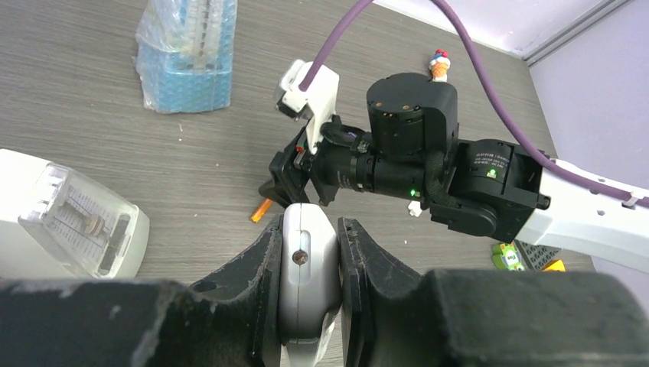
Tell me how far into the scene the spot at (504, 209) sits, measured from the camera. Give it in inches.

10.3

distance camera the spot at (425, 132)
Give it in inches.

10.4

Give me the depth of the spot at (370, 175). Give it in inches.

12.7

